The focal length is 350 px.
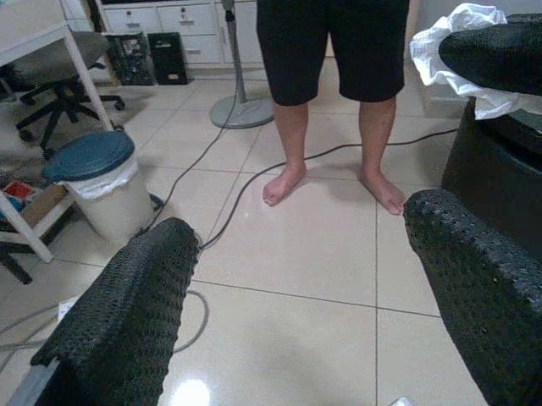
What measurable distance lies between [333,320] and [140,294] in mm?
945

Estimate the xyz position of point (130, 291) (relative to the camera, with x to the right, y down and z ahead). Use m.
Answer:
(-0.027, 0.017, 0.064)

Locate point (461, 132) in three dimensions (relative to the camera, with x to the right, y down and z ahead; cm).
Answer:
(59.3, -22.6, 108.4)

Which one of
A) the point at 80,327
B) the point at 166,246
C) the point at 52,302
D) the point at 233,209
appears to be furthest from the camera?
the point at 233,209

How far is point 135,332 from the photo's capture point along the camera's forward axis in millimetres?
64

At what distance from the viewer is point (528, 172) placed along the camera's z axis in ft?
2.792

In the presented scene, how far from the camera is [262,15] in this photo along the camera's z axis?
93.3cm

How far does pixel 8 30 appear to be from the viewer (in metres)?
0.968

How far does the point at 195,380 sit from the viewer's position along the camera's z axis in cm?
84.6

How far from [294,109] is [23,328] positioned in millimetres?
1048

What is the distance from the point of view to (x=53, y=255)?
116.8cm

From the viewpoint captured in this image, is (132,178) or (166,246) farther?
(132,178)

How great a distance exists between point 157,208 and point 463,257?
4.371 feet

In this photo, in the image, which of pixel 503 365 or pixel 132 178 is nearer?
pixel 503 365

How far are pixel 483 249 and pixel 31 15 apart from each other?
1.359 meters

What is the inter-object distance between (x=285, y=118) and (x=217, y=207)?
41.5cm

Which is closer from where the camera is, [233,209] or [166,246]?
[166,246]

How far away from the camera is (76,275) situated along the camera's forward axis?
3.597 ft

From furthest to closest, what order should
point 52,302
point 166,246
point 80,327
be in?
point 52,302 → point 166,246 → point 80,327

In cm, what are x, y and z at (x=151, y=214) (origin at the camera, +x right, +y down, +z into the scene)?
(-45.1, 4.0, 124.7)

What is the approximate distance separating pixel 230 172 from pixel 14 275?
32.36 inches

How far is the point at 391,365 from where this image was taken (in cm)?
84.8

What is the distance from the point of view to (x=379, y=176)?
125.2 centimetres
